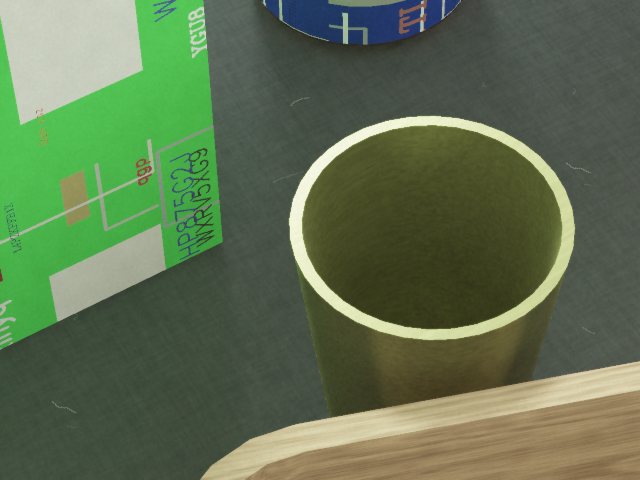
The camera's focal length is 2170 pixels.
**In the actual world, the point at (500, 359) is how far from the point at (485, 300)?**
0.063 m

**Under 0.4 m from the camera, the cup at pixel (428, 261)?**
no

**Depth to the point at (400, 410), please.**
0.515 m

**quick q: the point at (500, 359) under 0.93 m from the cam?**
yes

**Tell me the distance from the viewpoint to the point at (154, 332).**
0.633 m

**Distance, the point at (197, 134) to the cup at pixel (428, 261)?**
0.076 m

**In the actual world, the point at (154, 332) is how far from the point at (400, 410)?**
0.137 m

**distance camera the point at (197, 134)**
0.609 m

